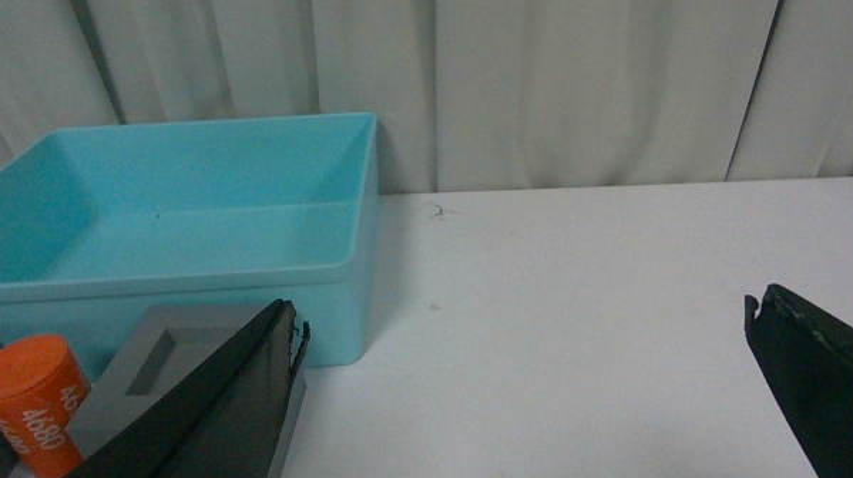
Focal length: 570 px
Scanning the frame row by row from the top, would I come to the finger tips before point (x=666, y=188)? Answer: No.
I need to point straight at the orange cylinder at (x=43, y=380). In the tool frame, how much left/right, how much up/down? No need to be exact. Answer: 24 centimetres to the left, 19 centimetres down.
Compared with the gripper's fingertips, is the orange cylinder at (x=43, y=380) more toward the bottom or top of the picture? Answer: Bottom.
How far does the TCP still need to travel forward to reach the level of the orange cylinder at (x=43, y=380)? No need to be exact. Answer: 14 centimetres.
